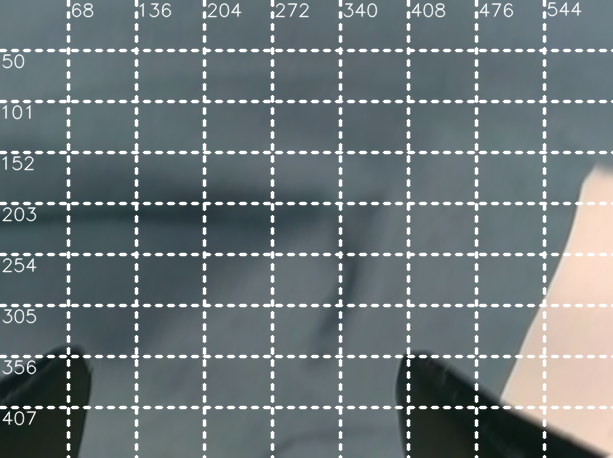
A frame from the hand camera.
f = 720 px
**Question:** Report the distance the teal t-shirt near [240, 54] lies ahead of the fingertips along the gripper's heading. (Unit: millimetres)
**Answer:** 78 mm from the fingertips.

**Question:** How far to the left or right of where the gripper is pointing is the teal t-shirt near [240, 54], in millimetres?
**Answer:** Looks like 2 mm left.

